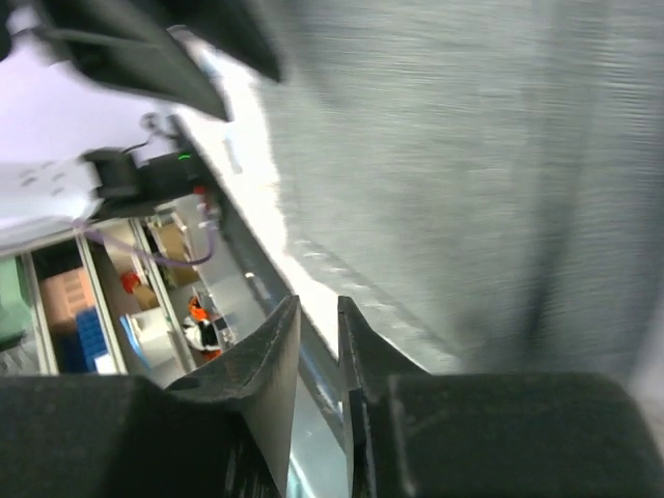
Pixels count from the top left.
Operator: Is the distance from the camera to the surface at x=255, y=145 greater than the distance to the surface at x=56, y=322? Yes or no?
Robot: no
Operator: Report the depth value at the surface at x=374, y=192. I need it in cm.
Robot: ~20.2 cm
Operator: What is the depth value of the surface at x=330, y=47? I need it in cm.
Robot: ~18.9 cm
